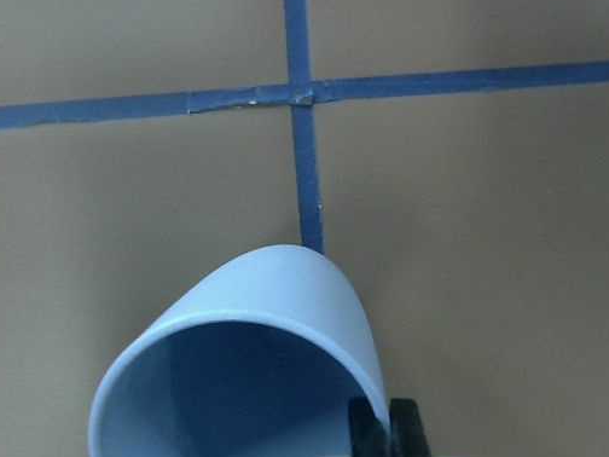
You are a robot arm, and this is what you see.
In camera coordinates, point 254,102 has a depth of 26 centimetres.
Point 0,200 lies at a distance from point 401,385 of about 20 centimetres.
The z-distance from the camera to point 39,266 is 26 centimetres.
